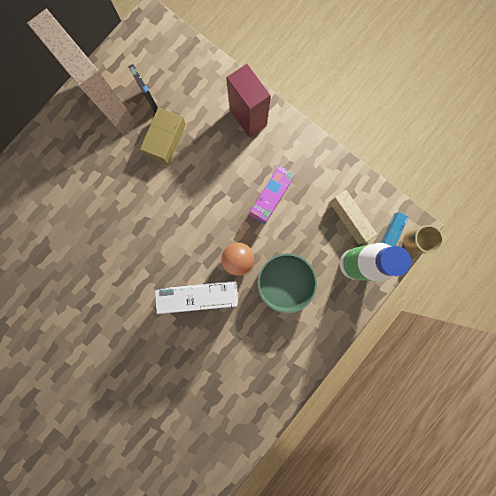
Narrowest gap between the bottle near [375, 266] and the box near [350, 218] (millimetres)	6 millimetres
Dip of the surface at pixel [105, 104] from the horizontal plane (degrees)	90°
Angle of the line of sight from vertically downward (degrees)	4°
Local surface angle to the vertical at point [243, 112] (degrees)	0°
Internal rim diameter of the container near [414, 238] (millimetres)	32 millimetres
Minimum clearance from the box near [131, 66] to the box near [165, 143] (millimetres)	5 millimetres
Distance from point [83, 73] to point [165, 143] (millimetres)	116 millimetres
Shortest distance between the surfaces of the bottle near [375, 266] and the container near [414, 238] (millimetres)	50 millimetres
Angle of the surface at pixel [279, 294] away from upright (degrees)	90°
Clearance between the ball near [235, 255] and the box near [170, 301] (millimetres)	8 millimetres
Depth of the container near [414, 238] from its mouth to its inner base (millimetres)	25 millimetres
